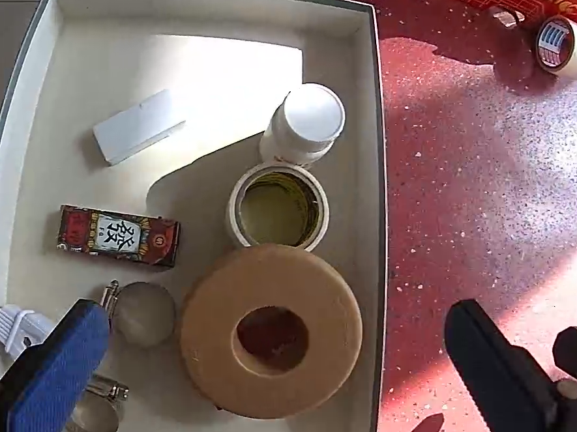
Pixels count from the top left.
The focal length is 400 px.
To push the red packet at <120, 237> away from the white plug, should I put my hand on the left or right side of the red packet at <120, 237>, as seen from the camera?
=> Left.
Is the yellow-lined tape roll's pixel column index in the image lower than the white card at <139, 136>'s?
=> No.
If we keep only the pixel columns to the right of the white card at <139, 136>'s center, is the yellow-lined tape roll's center kept?
=> Yes.
Looking at a see-through print of this image from behind, is the red packet at <120, 237> to the left or right of the white plug?
=> Left.
